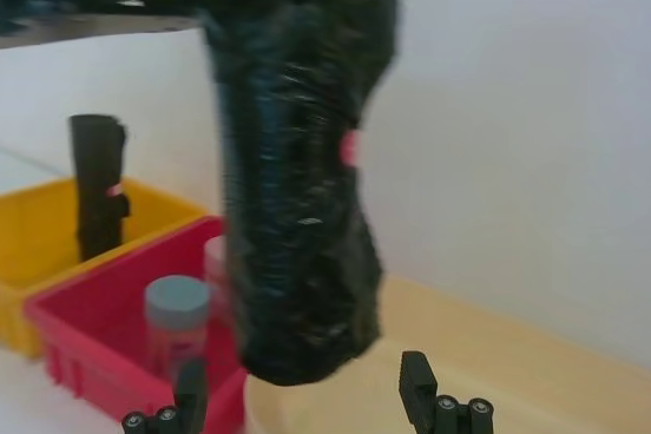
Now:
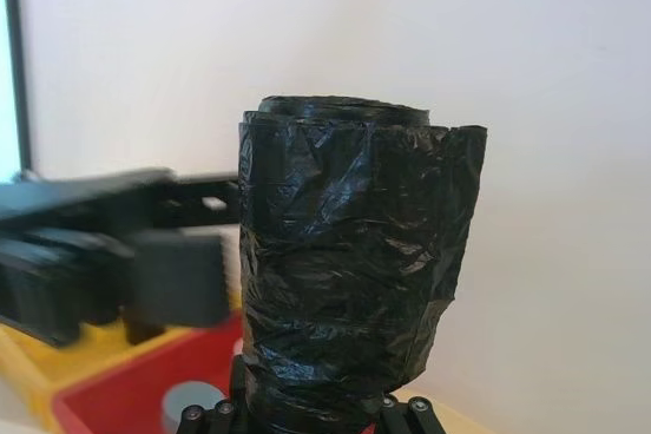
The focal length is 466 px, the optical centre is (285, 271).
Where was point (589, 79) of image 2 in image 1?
out of view
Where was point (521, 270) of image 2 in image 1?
[476, 144]
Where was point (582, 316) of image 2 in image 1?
[531, 181]
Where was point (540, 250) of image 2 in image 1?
[493, 122]
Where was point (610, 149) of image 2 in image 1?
[554, 12]
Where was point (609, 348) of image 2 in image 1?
[555, 207]
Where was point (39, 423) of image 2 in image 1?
[2, 344]
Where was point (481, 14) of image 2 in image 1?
out of view
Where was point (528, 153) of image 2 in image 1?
[480, 25]
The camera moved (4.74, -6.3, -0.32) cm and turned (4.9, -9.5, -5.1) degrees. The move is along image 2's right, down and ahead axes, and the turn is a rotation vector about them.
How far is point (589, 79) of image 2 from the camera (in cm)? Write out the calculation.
Same point in image 1: out of view, so can't triangulate
Depth ≈ 34.5 cm
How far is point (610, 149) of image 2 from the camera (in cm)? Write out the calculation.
Same point in image 1: (554, 12)
Lens distortion: small
With the camera's turn undone = (554, 12) rotated by (-4.9, 9.5, 5.1) degrees = (677, 64)
Shift in y = 64 - 149 = -85 px
Pixels from centre = 64 - 271 = -207 px
Depth = (focal length * move down - pixels from centre * move ahead) / shift = (466 * (-6.3) - (-207) * (-0.32)) / (-85) = (-2935.8 - 66.24) / (-85) = -3002.04 / (-85) = 35.3 cm
